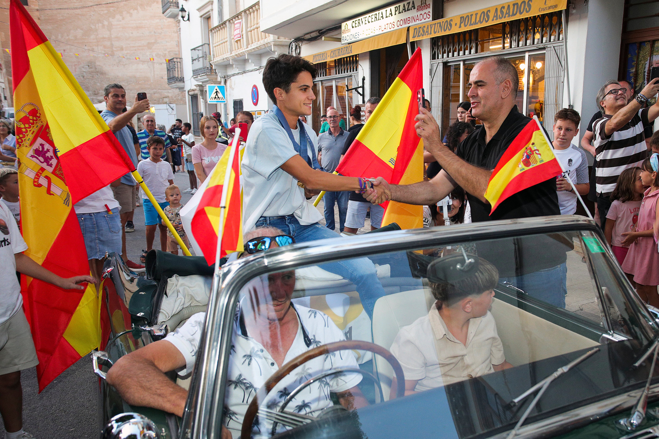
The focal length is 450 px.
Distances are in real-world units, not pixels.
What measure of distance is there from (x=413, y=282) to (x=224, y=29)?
2147 centimetres

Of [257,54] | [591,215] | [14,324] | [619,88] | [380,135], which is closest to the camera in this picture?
[14,324]

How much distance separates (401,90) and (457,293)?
91.5 inches

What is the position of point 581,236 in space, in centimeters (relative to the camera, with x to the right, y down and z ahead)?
(92, 6, 162)

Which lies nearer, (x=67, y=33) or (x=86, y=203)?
(x=86, y=203)

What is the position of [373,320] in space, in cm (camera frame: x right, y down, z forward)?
(15, 35, 157)

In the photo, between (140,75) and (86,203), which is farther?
(140,75)

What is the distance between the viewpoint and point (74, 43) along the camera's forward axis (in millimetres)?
35188

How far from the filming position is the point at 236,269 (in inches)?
50.3

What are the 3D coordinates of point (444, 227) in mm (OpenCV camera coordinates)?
(377, 26, 1473)

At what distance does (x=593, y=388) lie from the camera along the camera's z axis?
4.39 ft

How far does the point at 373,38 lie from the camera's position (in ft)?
32.5

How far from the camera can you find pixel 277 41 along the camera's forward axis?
51.6 ft

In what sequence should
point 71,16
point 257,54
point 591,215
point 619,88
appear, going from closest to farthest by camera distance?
point 619,88 → point 591,215 → point 257,54 → point 71,16

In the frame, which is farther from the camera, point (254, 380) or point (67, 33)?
point (67, 33)

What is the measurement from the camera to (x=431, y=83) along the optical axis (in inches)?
356

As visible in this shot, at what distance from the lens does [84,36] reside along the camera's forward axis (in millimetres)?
35062

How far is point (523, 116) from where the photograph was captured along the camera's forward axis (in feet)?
8.45

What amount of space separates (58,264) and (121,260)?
383 mm

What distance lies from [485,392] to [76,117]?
2947 millimetres

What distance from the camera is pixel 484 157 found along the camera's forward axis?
2.64m

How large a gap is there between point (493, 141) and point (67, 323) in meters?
2.89

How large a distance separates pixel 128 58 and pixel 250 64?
2072 centimetres
